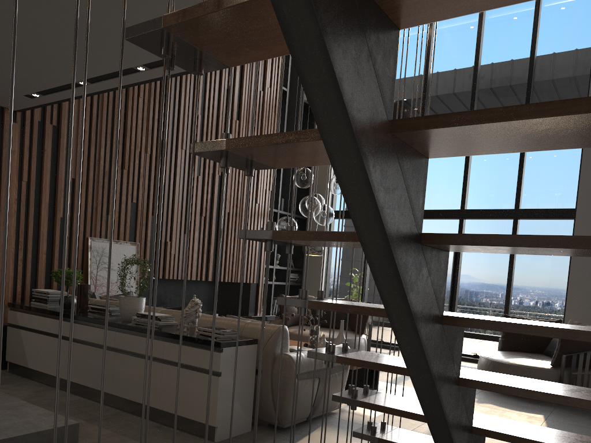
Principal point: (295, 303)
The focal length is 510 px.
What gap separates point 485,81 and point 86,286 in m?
7.23

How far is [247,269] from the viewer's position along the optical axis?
8.44 metres

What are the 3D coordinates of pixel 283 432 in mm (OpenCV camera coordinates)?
(-89, 976, 3815)

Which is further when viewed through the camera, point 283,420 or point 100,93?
point 100,93

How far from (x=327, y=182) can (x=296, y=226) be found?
448 centimetres

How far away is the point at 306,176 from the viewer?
575cm

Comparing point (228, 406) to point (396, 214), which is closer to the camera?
point (396, 214)

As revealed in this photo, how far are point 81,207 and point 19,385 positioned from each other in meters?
2.24

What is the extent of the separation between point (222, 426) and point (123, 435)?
0.68 metres

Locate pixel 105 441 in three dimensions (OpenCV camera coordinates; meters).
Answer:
(-1.13, 0.82, 3.00)

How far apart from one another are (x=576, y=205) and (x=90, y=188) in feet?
22.3

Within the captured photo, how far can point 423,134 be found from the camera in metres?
1.10

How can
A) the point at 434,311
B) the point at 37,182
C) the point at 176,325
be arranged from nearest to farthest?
the point at 434,311 < the point at 176,325 < the point at 37,182

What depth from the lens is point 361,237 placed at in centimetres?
119

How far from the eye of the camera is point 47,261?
560 cm

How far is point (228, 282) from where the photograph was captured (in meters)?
8.51

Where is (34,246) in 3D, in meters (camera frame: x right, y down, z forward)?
(-2.82, -0.62, 5.47)

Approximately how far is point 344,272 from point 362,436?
299 inches

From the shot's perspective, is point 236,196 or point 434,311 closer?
point 434,311

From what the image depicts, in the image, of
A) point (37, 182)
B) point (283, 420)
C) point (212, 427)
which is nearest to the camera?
point (212, 427)

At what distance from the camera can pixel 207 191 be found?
750 cm

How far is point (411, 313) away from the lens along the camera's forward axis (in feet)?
4.33

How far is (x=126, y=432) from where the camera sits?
3.55 m
